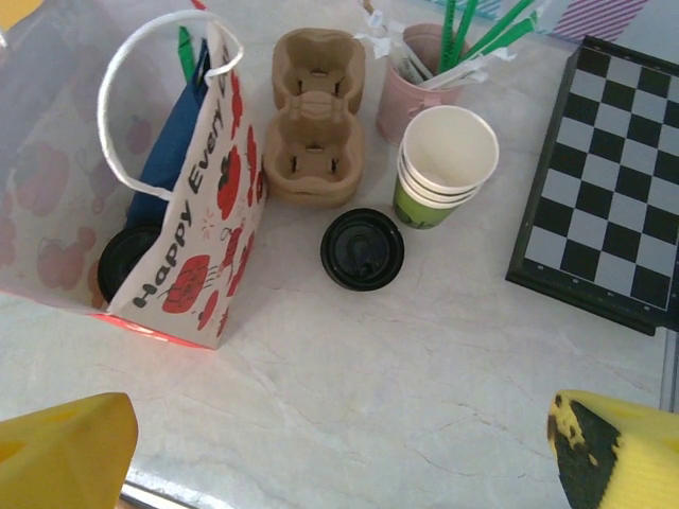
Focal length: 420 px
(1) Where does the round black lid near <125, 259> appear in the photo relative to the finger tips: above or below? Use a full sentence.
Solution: In the photo, the round black lid near <125, 259> is above the finger tips.
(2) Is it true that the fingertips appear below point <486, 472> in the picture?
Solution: No.
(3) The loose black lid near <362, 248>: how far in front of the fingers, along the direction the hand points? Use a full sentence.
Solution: Counting only the direction the gripper points, the loose black lid near <362, 248> is ahead of the jaw tips by 359 mm.
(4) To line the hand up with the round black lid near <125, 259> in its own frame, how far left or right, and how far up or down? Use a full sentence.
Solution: It's 185 mm to the left and 90 mm down in the gripper's frame.
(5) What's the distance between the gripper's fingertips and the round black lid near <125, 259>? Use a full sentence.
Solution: The Euclidean distance from the gripper fingertips to the round black lid near <125, 259> is 327 mm.
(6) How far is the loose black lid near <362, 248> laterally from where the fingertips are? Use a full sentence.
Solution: Measured sideways from the fingers, the position of the loose black lid near <362, 248> is 28 mm to the right.
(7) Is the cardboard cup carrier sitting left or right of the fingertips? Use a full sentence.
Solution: The cardboard cup carrier is positioned to the gripper's left.
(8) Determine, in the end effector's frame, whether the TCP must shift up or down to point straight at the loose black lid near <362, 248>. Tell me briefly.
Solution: The gripper should go down.
